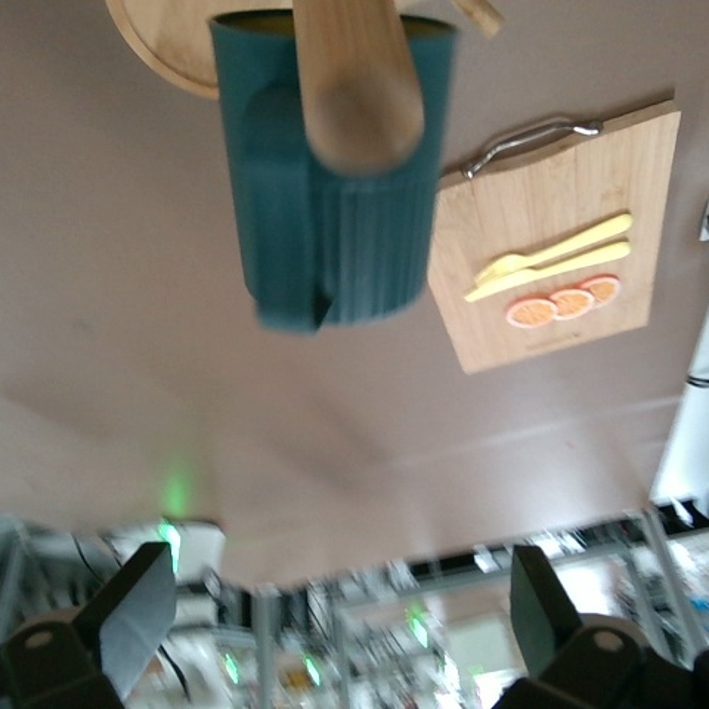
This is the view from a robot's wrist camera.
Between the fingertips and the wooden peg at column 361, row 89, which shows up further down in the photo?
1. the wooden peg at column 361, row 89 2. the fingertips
2.
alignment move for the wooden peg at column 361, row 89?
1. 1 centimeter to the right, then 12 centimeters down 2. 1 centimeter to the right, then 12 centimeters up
2.
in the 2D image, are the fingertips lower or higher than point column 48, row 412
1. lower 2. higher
1.
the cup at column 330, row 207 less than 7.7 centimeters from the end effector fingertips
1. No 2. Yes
1.
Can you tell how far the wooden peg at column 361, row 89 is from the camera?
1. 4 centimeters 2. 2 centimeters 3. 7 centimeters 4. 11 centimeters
4.
